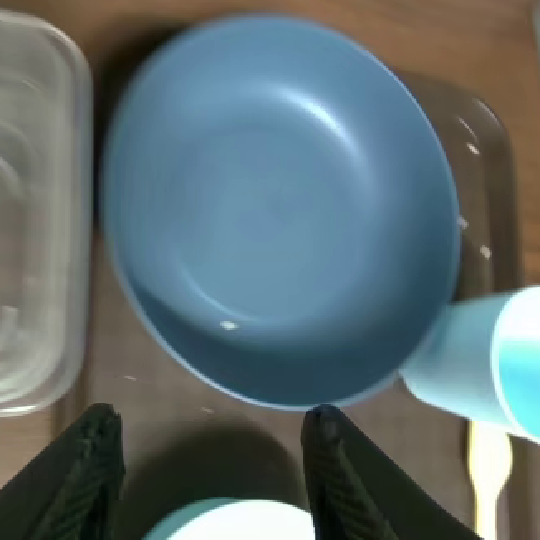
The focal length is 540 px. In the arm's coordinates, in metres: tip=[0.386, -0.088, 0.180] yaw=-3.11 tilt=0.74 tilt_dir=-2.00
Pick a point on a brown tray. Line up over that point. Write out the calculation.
Brown tray: pixel (212, 446)
Spot straight below the gripper: (68, 376)
Offset right in the picture ≈ 0.078 m
Offset up in the picture ≈ -0.037 m
Picture right, in the arm's axes = (cos(yaw), sin(yaw)) = (cos(-3.11), sin(-3.11)) = (-1.000, -0.032)
Picture up, in the arm's axes = (-sin(yaw), cos(yaw)) = (0.032, -1.000)
Move = offset right * picture right + offset up * picture up = 0.078 * (-1.000, -0.032) + (-0.037) * (0.032, -1.000) = (-0.079, 0.035) m
Target = tip + move = (0.386, -0.088) + (-0.079, 0.035) = (0.307, -0.053) m
Distance to move = sqrt((-0.079)^2 + 0.035^2) = 0.086 m
Lined up before moving (within 0.02 m)? 0.086 >= 0.02, so no
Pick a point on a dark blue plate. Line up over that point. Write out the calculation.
Dark blue plate: pixel (282, 231)
Spot straight below the gripper: (68, 376)
Offset right in the picture ≈ 0.119 m
Offset up in the picture ≈ 0.082 m
Picture right, in the arm's axes = (cos(yaw), sin(yaw)) = (cos(-3.11), sin(-3.11)) = (-1.000, -0.032)
Picture up, in the arm's axes = (-sin(yaw), cos(yaw)) = (0.032, -1.000)
Move = offset right * picture right + offset up * picture up = 0.119 * (-1.000, -0.032) + 0.082 * (0.032, -1.000) = (-0.116, -0.086) m
Target = tip + move = (0.386, -0.088) + (-0.116, -0.086) = (0.270, -0.174) m
Distance to move = sqrt((-0.116)^2 + (-0.086)^2) = 0.144 m
Lined up before moving (within 0.02 m)? 0.144 >= 0.02, so no
